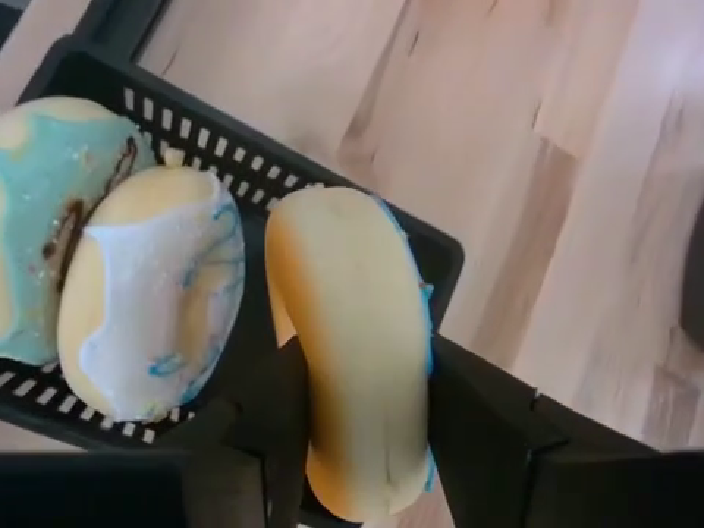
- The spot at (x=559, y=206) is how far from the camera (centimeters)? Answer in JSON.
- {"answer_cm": 26.8}
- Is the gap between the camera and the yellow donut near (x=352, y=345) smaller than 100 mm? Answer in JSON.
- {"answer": true}
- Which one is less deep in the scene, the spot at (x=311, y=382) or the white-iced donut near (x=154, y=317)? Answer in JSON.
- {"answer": "spot at (x=311, y=382)"}
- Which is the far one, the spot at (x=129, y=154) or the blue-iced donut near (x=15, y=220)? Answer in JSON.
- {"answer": "spot at (x=129, y=154)"}
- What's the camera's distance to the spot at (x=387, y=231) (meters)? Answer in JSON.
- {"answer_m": 0.096}
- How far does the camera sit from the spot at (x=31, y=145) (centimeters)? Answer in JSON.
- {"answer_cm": 11.6}
